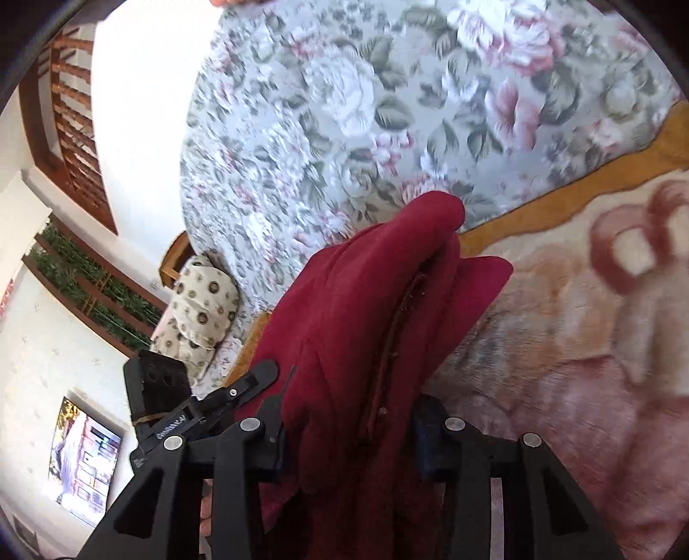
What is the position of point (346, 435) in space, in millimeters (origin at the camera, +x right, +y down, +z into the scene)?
(0, 50, 93)

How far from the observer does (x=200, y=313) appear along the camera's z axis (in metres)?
0.679

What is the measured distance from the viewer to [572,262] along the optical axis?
138 millimetres

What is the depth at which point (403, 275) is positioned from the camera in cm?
10.3

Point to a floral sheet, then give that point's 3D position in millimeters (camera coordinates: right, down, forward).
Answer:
[387, 107], at (48, -229, 244)

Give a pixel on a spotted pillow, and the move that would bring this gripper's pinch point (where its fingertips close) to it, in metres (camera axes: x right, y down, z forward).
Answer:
(198, 314), offset (-0.424, -0.011, 0.548)

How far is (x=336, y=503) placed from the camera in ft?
0.280

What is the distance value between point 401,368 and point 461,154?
0.798ft

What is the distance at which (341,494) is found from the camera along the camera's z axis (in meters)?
0.088

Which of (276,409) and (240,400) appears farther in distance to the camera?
(240,400)

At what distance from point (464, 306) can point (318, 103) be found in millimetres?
348

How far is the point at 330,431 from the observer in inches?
3.53

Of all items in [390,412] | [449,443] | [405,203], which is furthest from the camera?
[405,203]

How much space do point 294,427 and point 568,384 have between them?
0.142 meters

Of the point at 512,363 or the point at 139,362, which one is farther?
the point at 139,362

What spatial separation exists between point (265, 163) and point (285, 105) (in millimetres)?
131

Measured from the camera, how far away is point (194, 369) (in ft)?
2.203

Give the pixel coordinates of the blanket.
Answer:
(581, 323)

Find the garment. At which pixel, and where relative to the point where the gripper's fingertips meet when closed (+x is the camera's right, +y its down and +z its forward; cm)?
(370, 310), offset (0.8, -3.4, -2.7)

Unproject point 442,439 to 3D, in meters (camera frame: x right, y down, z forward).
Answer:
(0.032, 0.044, 0.076)

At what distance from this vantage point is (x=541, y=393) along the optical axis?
0.380 feet
